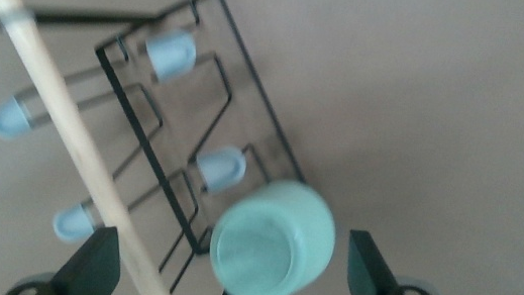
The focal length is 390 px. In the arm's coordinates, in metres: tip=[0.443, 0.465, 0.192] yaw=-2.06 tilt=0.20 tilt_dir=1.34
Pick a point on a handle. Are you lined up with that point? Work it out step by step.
Handle: at (90, 155)
Spot straight below the gripper: (290, 126)
Error right in the picture ≈ -0.076 m
Error up in the picture ≈ 0.028 m, ignoring height (the point only appears below the landing spot because of the viewpoint)
Picture right, in the arm's axes = (cos(yaw), sin(yaw)) = (cos(-2.06), sin(-2.06)) = (-0.470, -0.883)
Picture up, in the arm's axes = (-sin(yaw), cos(yaw)) = (0.883, -0.470)
Move = error right × picture right + error up × picture up = -0.076 × (-0.470, -0.883) + 0.028 × (0.883, -0.470) = (0.060, 0.054) m
New position = tip + move = (0.443, 0.465) + (0.060, 0.054) = (0.503, 0.519) m
Length of the move = √(0.060² + 0.054²) = 0.081 m
Lined up (within 0.02 m)? 0.081 ≥ 0.02, so no
